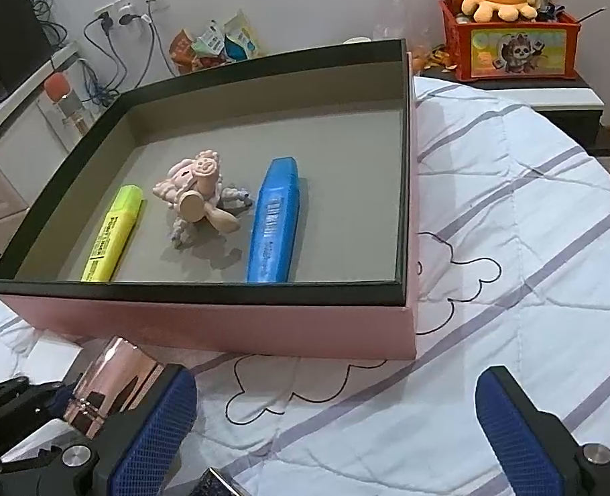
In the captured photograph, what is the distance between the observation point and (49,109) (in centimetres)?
100.1

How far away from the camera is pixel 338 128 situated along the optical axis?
32.1cm

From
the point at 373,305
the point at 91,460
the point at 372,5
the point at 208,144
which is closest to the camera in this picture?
the point at 91,460

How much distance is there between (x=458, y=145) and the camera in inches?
10.81

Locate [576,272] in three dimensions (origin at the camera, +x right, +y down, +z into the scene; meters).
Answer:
(0.144, 0.012, 0.186)

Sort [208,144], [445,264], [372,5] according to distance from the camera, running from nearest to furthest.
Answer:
[445,264]
[208,144]
[372,5]

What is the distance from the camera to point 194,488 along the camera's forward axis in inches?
6.31

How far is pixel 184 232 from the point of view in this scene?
10.85 inches

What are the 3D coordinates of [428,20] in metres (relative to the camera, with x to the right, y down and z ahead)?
(0.334, -0.640, 0.995)

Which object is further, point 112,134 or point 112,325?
point 112,134

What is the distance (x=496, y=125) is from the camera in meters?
0.280

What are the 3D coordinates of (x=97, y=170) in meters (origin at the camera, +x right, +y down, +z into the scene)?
(-0.193, -0.073, 0.346)

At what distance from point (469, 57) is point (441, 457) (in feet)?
3.151

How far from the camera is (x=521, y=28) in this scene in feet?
2.529

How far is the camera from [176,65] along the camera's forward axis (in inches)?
42.52

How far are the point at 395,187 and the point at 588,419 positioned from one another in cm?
18.0

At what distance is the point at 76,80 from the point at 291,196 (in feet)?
4.197

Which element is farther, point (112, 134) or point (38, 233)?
point (112, 134)

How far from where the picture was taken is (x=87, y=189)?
335mm

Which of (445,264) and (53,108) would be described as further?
(53,108)

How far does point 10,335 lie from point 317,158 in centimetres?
28.9

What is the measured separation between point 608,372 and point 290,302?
0.152 m

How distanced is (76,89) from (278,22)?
2.271 ft
